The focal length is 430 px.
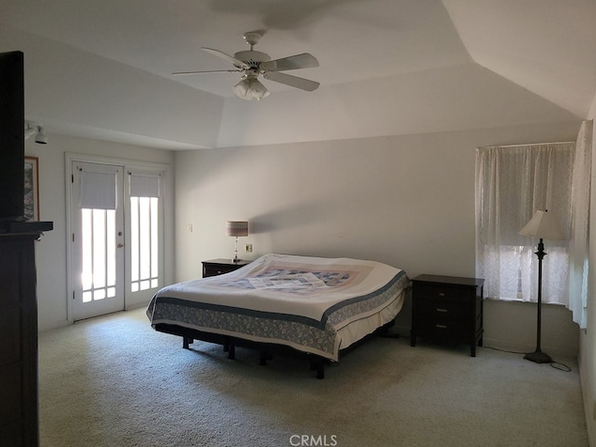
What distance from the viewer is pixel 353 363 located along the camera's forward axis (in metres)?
4.06

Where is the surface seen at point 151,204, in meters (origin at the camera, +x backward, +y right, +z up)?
(-6.49, -2.19, 0.29)

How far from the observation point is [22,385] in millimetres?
1501

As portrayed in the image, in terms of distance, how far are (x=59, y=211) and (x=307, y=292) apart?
3.24 metres

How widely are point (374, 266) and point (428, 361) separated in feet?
3.93

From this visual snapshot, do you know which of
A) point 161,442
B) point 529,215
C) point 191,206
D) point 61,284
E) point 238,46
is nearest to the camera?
point 161,442

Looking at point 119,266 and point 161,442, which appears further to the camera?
point 119,266

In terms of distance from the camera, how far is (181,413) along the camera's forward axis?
10.1ft

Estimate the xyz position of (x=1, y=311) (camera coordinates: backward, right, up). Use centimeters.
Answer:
(-143, -98, -29)

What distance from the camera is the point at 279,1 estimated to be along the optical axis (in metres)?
2.79

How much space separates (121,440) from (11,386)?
58.5 inches

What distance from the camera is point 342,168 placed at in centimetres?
549

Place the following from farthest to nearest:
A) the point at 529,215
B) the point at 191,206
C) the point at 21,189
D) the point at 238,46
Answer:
the point at 191,206 > the point at 529,215 > the point at 238,46 > the point at 21,189

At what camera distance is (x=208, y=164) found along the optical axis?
655 centimetres

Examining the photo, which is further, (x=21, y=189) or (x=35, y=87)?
(x=35, y=87)

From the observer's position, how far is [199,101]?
5.29 m

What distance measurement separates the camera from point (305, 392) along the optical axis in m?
3.44

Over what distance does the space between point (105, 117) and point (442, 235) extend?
3.89m

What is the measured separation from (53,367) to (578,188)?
4.82 meters

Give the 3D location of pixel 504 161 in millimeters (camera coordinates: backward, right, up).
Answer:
(-4452, 2119, 631)

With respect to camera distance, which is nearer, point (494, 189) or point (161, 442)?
point (161, 442)

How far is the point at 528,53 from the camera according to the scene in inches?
112

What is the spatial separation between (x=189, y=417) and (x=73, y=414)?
2.71ft
